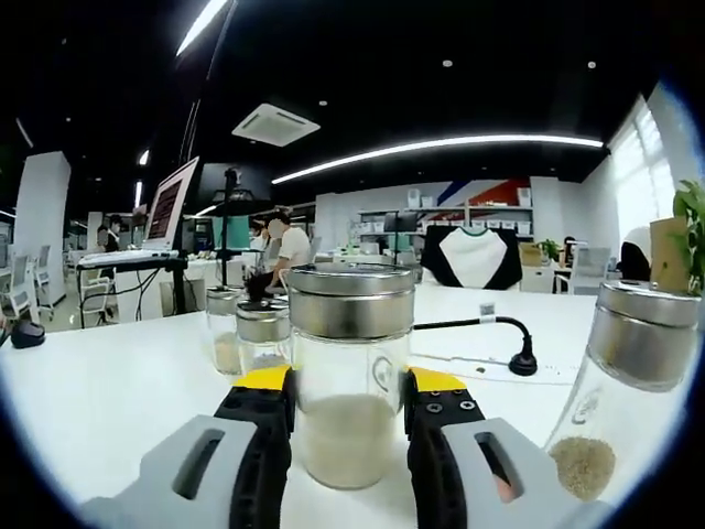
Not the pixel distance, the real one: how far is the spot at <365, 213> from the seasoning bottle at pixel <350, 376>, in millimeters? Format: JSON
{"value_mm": 5437}
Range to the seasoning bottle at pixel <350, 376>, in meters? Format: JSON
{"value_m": 0.079}
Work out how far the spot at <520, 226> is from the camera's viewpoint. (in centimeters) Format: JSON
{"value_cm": 347.0}
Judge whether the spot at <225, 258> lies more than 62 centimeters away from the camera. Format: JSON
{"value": true}
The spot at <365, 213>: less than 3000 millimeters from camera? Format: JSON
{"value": false}
